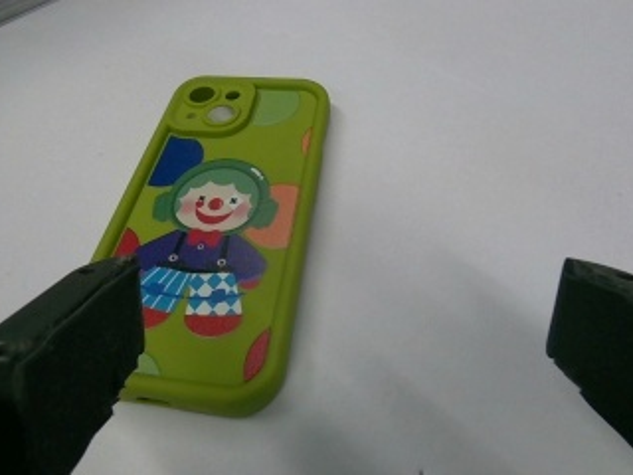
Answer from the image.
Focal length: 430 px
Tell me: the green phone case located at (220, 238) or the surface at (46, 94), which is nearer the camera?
green phone case located at (220, 238)
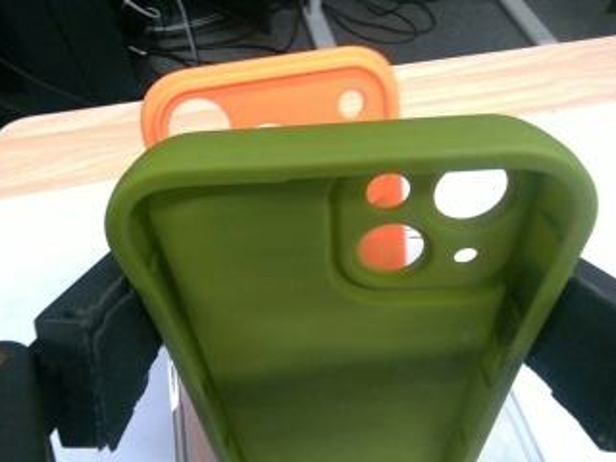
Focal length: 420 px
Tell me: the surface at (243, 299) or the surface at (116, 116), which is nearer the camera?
surface at (243, 299)
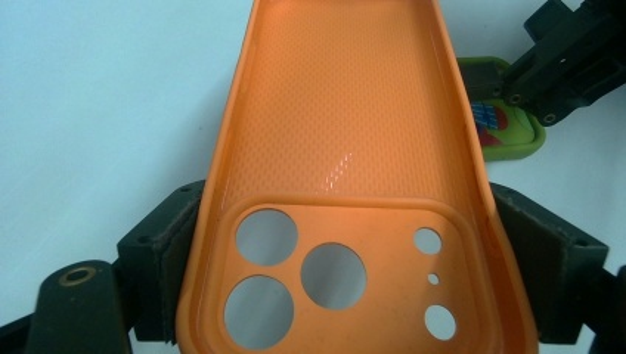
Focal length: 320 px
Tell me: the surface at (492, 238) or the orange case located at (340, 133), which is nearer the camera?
surface at (492, 238)
